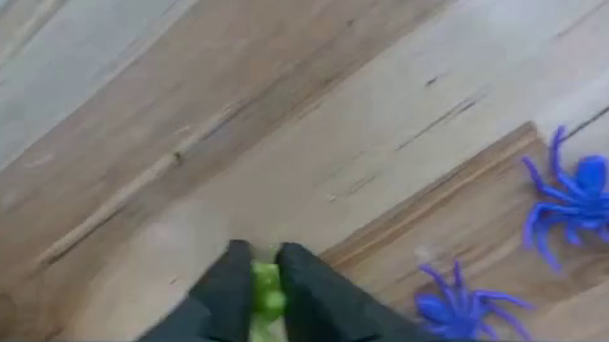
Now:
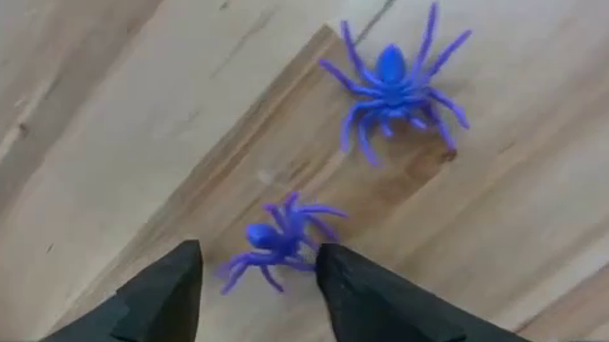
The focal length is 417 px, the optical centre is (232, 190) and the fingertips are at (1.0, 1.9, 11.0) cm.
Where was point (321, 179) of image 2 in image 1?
[483, 267]
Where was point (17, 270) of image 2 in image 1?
[130, 297]
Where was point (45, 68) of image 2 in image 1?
[221, 102]
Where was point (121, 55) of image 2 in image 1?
[307, 106]
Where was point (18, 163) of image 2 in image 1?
[163, 190]
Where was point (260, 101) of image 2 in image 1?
[441, 181]
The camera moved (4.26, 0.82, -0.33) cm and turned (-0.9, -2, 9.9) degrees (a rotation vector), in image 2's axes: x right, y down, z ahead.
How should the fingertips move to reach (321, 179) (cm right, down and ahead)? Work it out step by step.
In image 1: (483, 267)
Lens distortion: small
Without the rotation = (483, 267) rotated by (0.9, 2, -9.9) degrees = (512, 216)
Parallax in x = 512 − 321 = 191 px
Pixels from centre = 512 − 232 = 280 px
Depth = (focal length × move right − pixels from centre × move ahead) ÷ parallax = (417 × 4.26 − 280 × (-0.33)) ÷ 191 = (1776.42 − (-92.4)) ÷ 191 = 1868.82 ÷ 191 = 9.8 cm
Right of the camera = (x − centre x) × depth ÷ focal length = (321 − 232) × 9.8 ÷ 417 = 2.1 cm
Down from the camera = (y − centre y) × depth ÷ focal length = (179 − 190) × 9.8 ÷ 417 = -0.3 cm
Offset = (right, down, depth) − fingertips = (2.1, -0.3, 9.8) − (1.0, 1.9, 11.0) = (1.1, -2.2, -1.2) cm
Between the fingers? no
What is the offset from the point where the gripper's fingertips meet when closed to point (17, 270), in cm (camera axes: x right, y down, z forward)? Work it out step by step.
In image 1: (130, 297)
Lens distortion: small
Without the rotation = (130, 297) rotated by (0.9, 2, -9.9) degrees = (165, 304)
Parallax in x = 165 − 17 = 148 px
Pixels from centre = 165 − 232 = -67 px
Depth = (focal length × move right − pixels from centre × move ahead) ÷ parallax = (417 × 4.26 − (-67) × (-0.33)) ÷ 148 = (1776.42 − 22.11) ÷ 148 = 1754.31 ÷ 148 = 11.9 cm
Right of the camera = (x − centre x) × depth ÷ focal length = (17 − 232) × 11.9 ÷ 417 = -6.1 cm
Down from the camera = (y − centre y) × depth ÷ focal length = (270 − 190) × 11.9 ÷ 417 = 2.3 cm
Offset = (right, down, depth) − fingertips = (-6.1, 2.3, 11.9) − (1.0, 1.9, 11.0) = (-7.1, 0.4, 0.9) cm
Between the fingers? no
